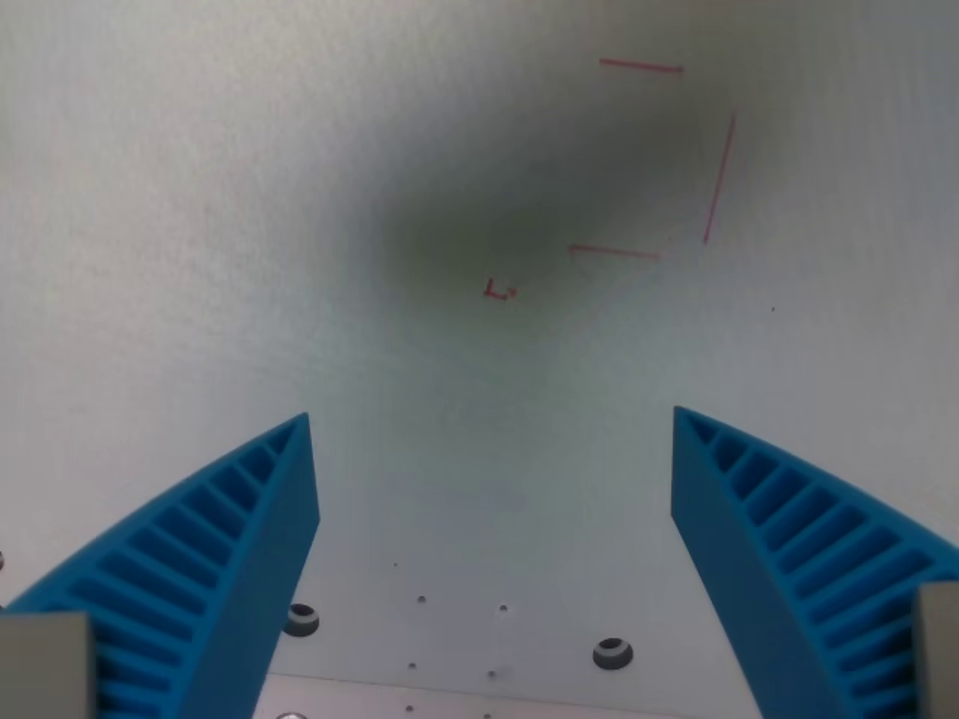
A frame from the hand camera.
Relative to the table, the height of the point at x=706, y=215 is 0.0 inches.
